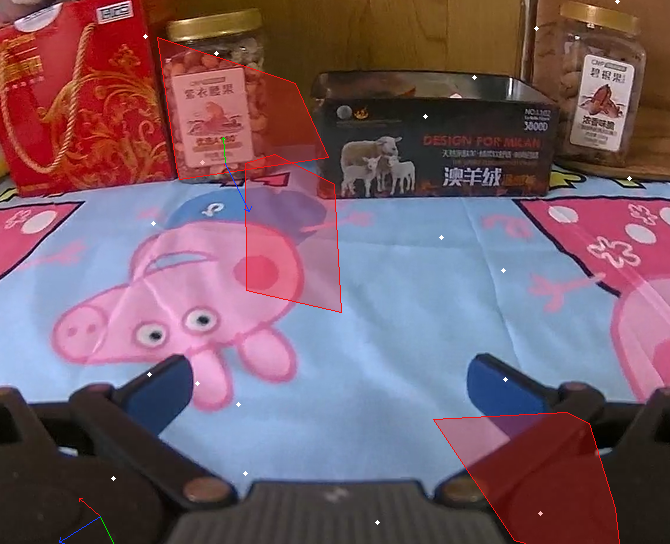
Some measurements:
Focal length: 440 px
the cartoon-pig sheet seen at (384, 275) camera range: 0.265 m
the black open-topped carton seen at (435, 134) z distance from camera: 0.311 m
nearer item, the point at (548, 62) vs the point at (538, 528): the point at (538, 528)
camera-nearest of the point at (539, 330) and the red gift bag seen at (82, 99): the point at (539, 330)
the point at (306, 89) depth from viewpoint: 0.461 m
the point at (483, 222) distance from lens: 0.309 m
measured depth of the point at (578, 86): 0.348 m
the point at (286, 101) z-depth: 0.464 m
